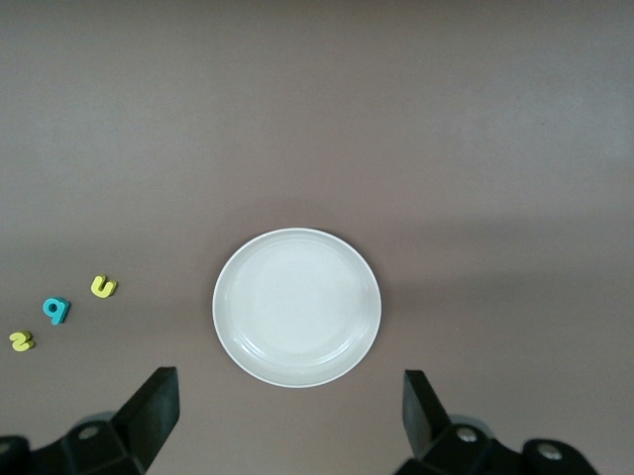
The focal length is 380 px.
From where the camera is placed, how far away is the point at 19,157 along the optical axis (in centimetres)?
43.8

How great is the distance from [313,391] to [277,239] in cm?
20.5

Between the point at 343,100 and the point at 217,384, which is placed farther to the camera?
the point at 217,384

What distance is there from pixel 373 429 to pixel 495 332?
20.3cm

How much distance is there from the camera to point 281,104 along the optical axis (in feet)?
1.412

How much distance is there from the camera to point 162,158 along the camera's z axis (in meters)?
0.440

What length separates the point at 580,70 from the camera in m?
0.426

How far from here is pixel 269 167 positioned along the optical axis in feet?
1.452

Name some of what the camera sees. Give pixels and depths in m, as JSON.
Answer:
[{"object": "beige plate", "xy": [297, 307], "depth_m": 0.467}]

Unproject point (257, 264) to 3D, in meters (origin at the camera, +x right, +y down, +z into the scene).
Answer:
(-0.074, 0.030, 0.455)

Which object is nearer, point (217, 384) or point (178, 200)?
point (178, 200)

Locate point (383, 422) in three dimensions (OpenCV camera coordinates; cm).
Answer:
(8.5, 24.1, 50.1)

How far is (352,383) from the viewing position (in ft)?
1.611

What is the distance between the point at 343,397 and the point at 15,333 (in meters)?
0.414

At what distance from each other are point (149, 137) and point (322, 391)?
375 millimetres

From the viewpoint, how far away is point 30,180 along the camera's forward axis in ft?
1.452

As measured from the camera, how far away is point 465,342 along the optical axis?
1.579 feet
